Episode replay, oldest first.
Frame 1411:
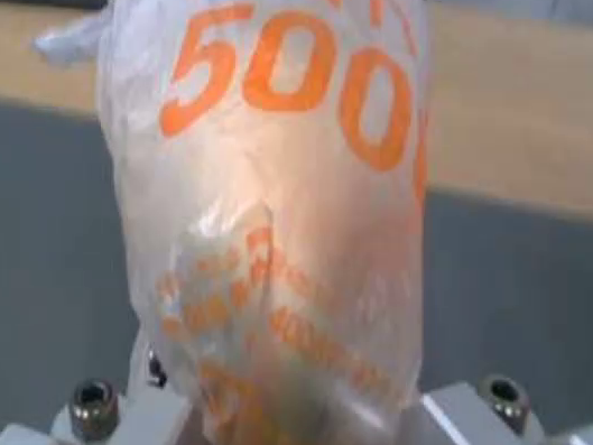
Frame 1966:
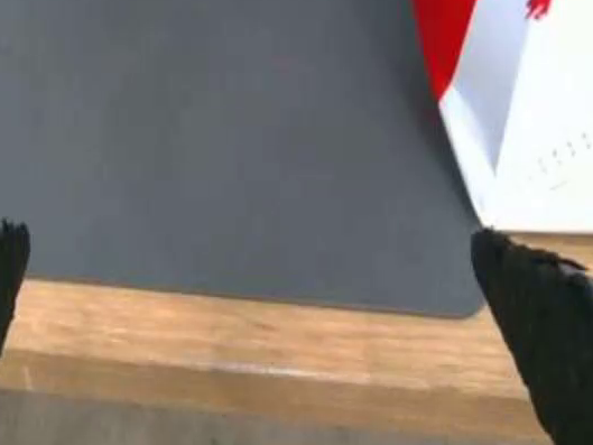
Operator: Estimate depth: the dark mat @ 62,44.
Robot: Somewhere near 28.6 cm.
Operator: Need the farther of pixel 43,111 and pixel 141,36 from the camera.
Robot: Pixel 141,36, by depth.
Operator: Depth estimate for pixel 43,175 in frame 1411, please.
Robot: About 26.1 cm.
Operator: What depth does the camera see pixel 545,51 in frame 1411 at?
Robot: That's 51.3 cm.
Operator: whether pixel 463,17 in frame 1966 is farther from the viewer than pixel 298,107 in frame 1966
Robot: No
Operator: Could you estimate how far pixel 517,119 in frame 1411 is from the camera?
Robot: Estimated at 41.9 cm.
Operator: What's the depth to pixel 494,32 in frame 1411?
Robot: Maybe 51.7 cm.
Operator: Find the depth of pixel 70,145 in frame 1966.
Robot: That's 24.1 cm.
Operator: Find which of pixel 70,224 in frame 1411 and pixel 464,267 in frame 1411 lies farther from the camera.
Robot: That's pixel 464,267 in frame 1411.
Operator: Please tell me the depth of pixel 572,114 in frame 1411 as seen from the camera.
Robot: Around 44.3 cm.
